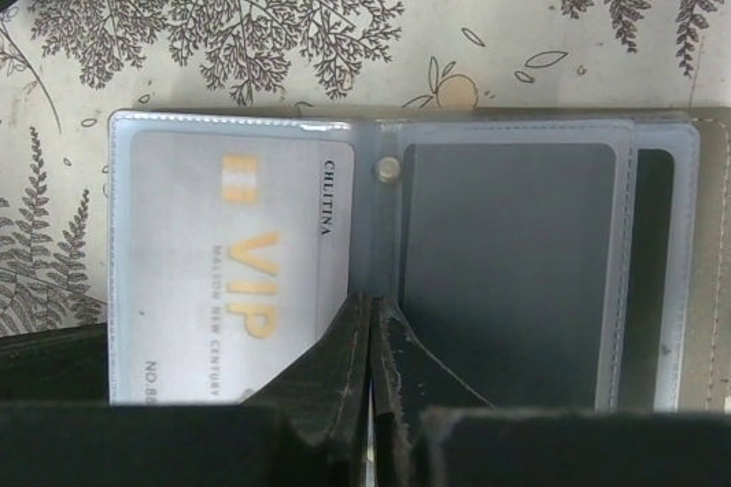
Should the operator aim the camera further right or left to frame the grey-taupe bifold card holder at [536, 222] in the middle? right
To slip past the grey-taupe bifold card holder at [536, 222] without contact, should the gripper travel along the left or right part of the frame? left
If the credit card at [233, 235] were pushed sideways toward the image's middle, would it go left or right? right
